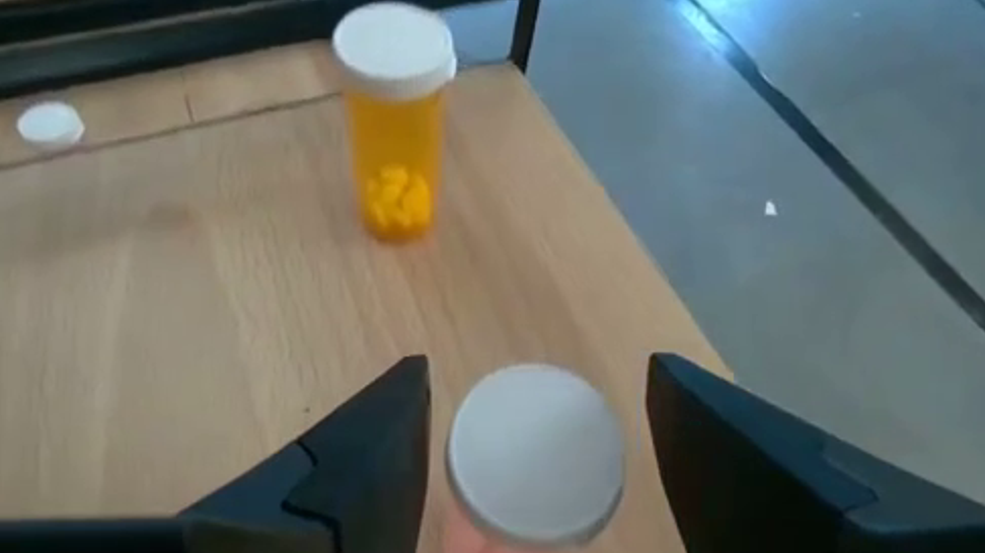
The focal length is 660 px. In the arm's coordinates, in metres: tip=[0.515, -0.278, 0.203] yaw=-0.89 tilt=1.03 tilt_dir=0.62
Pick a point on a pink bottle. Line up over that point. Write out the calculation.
Pink bottle: at (523, 470)
Going straight down, the gripper lands at: (552, 379)
Gap right in the picture ≈ -0.006 m
Gap up in the picture ≈ -0.018 m
Picture right, in the arm's axes = (cos(yaw), sin(yaw)) = (cos(-0.89), sin(-0.89)) = (0.629, -0.777)
Picture up, in the arm's axes = (-sin(yaw), cos(yaw)) = (0.777, 0.629)
Move = gap right × picture right + gap up × picture up = -0.006 × (0.629, -0.777) + (-0.018) × (0.777, 0.629) = (-0.018, -0.007) m
New position = tip + move = (0.515, -0.278) + (-0.018, -0.007) = (0.497, -0.285) m
Length of the move = √((-0.018)² + (-0.007)²) = 0.019 m
Lined up before moving (within 0.02 m)? 0.019 < 0.02, so yes
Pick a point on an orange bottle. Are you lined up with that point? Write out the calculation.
Orange bottle: at (390, 122)
Going straight down, the gripper lands at: (552, 379)
Gap right in the picture ≈ -0.033 m
Gap up in the picture ≈ 0.067 m
Picture right, in the arm's axes = (cos(yaw), sin(yaw)) = (cos(-0.89), sin(-0.89)) = (0.629, -0.777)
Picture up, in the arm's axes = (-sin(yaw), cos(yaw)) = (0.777, 0.629)
Move = gap right × picture right + gap up × picture up = -0.033 × (0.629, -0.777) + 0.067 × (0.777, 0.629) = (0.031, 0.068) m
New position = tip + move = (0.515, -0.278) + (0.031, 0.068) = (0.546, -0.210) m
Length of the move = √(0.031² + 0.068²) = 0.075 m
Lined up (within 0.02 m)? 0.075 ≥ 0.02, so no
